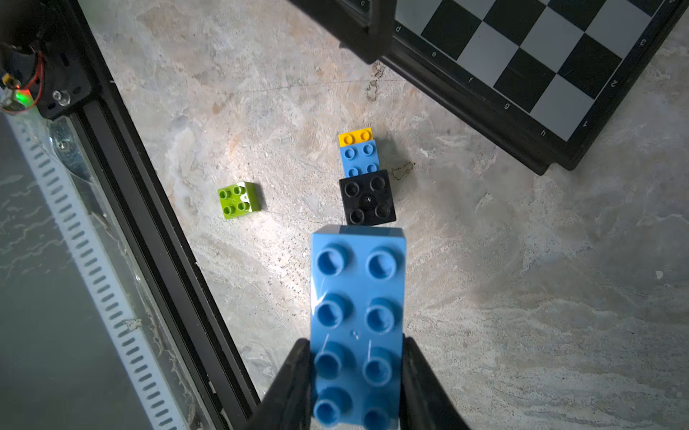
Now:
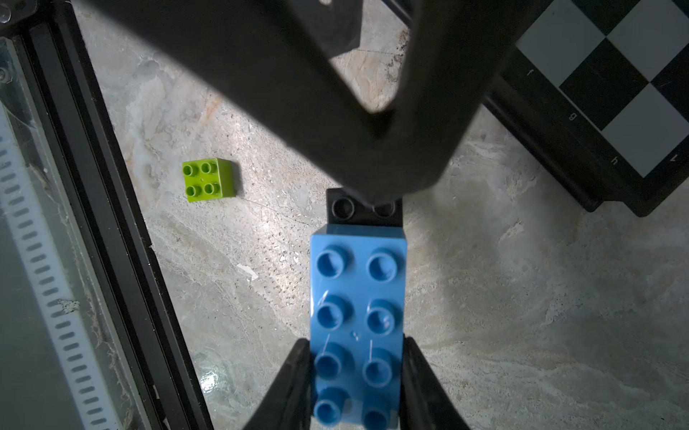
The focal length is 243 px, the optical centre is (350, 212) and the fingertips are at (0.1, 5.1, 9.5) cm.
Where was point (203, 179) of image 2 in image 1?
[235, 199]
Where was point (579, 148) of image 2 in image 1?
[516, 128]
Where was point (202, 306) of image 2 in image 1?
[244, 305]
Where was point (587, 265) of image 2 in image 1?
[547, 217]
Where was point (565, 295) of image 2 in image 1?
[535, 244]
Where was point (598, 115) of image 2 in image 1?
[524, 102]
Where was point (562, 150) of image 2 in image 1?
[507, 132]
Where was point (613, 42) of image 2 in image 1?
[525, 50]
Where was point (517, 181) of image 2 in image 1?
[480, 161]
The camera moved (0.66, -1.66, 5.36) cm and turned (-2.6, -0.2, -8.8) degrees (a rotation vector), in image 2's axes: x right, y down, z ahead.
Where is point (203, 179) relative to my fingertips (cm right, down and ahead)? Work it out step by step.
Match in image 1: (235, 199)
Lens distortion: small
With the camera's turn undone = (235, 199) rotated by (2.6, 0.2, 8.8) degrees = (240, 171)
Shift in x = 240 - 203 = 37 px
Pixels from centre = 240 - 350 = -110 px
Depth = (focal length · move right - pixels from centre · move ahead) / shift = (243 · 0.66 - (-110) · 5.36) / 37 = (160.38 - (-589.6)) / 37 = 749.98 / 37 = 20.3 cm
Right of the camera ≈ -12.4 cm
Down from the camera ≈ -2.6 cm
Offset = (right, down, depth) - fingertips = (-12.4, -2.6, 20.3) - (0.1, 5.1, 9.5) = (-12.5, -7.7, 10.8) cm
Is that point where the fingertips would close? no
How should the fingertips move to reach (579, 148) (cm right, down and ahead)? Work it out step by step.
Match in image 1: (516, 128)
Lens distortion: small
With the camera's turn undone = (516, 128) rotated by (2.6, 0.2, 8.8) degrees = (532, 142)
Shift in x = 532 - 579 = -47 px
Pixels from centre = 532 - 350 = 182 px
Depth = (focal length · move right - pixels from centre · move ahead) / shift = (243 · 0.66 - 182 · 5.36) / (-47) = (160.38 - 975.52) / (-47) = -815.14 / (-47) = 17.3 cm
Right of the camera ≈ 16.3 cm
Down from the camera ≈ -4.3 cm
Offset = (right, down, depth) - fingertips = (16.3, -4.3, 17.3) - (0.1, 5.1, 9.5) = (16.2, -9.4, 7.8) cm
Is that point where the fingertips would close? no
